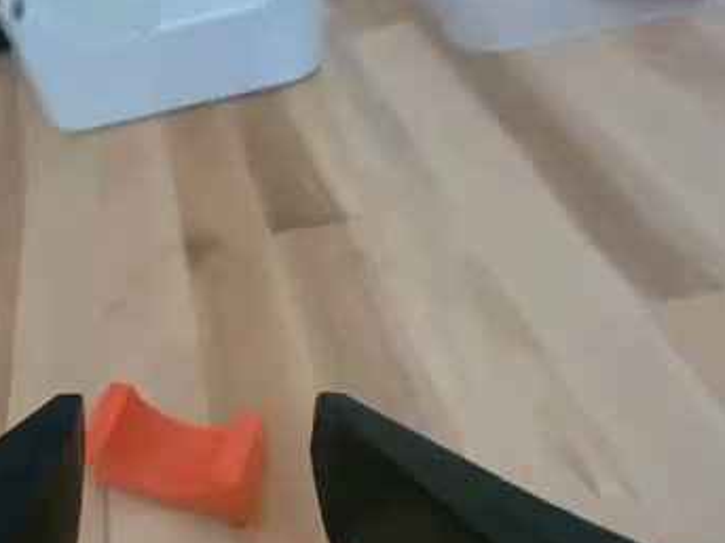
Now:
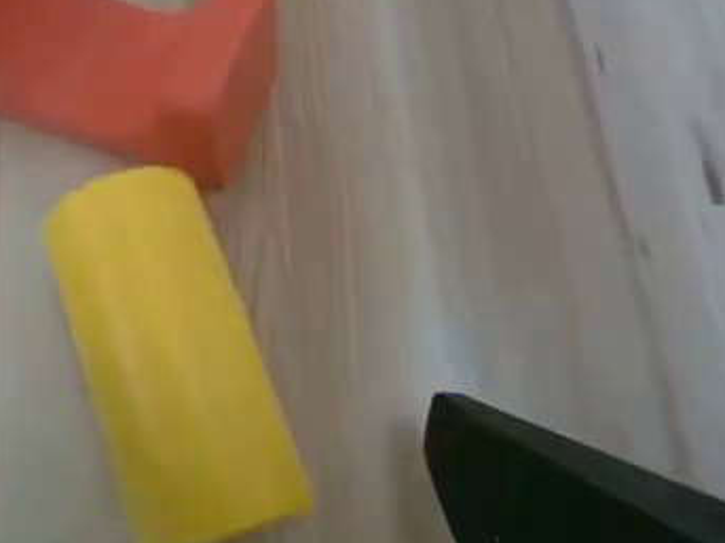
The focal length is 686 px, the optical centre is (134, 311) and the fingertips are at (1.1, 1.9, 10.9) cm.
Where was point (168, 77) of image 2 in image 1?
[213, 467]
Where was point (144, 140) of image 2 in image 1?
[199, 500]
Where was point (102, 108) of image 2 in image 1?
[175, 484]
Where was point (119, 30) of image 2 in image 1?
[185, 440]
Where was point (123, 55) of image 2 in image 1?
[185, 454]
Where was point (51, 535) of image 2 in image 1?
out of view
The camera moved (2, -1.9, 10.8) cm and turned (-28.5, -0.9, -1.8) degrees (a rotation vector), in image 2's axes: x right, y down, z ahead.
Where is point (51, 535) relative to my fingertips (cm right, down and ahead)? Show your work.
In image 1: out of view, so can't triangulate
Estimated depth ≈ 12.6 cm
Right of the camera = (x - centre x) * depth / focal length = (51 - 134) * 12.6 / 686 = -1.5 cm
Down from the camera = (y - centre y) * depth / focal length = (535 - 311) * 12.6 / 686 = 4.1 cm
From the fingertips = (right, down, depth) - fingertips = (-1.5, 4.1, 12.6) - (1.1, 1.9, 10.9) = (-2.6, 2.2, 1.7) cm
Would the fingertips close on that exact spot? no
